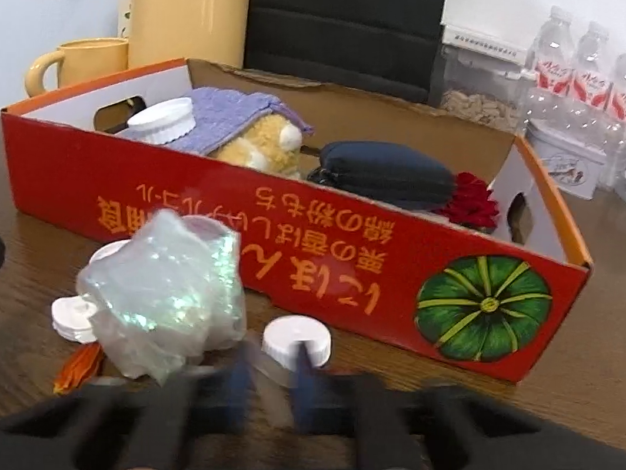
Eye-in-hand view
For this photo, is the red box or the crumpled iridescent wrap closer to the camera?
The crumpled iridescent wrap

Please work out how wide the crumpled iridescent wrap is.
Approx. 2.2 in

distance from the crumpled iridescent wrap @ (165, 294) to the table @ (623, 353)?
Approx. 10.7 in

